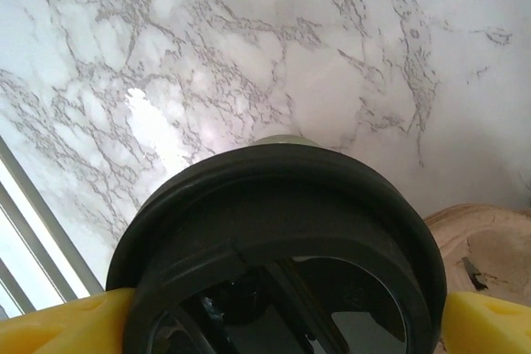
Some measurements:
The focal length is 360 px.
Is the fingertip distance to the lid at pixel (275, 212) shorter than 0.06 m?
Yes.
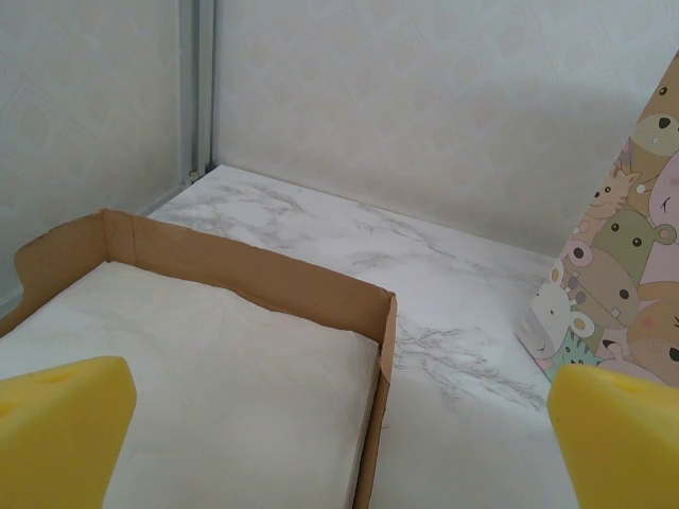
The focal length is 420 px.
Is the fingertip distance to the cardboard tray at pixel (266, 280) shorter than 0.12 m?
No.
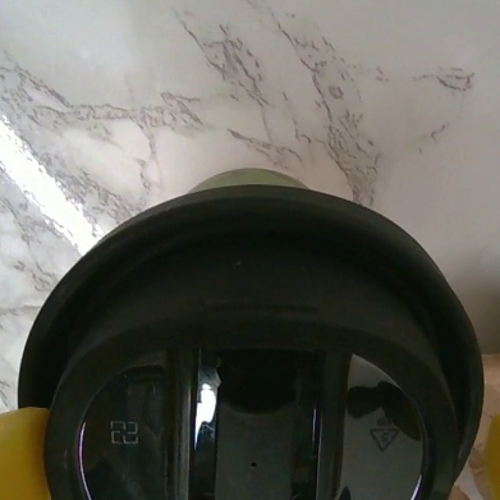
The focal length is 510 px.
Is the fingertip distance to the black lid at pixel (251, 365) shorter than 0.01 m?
No.
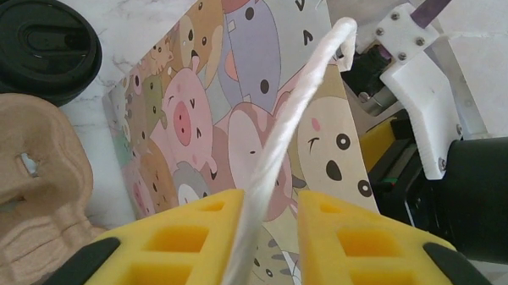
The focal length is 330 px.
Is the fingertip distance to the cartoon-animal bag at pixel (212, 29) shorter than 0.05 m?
No.
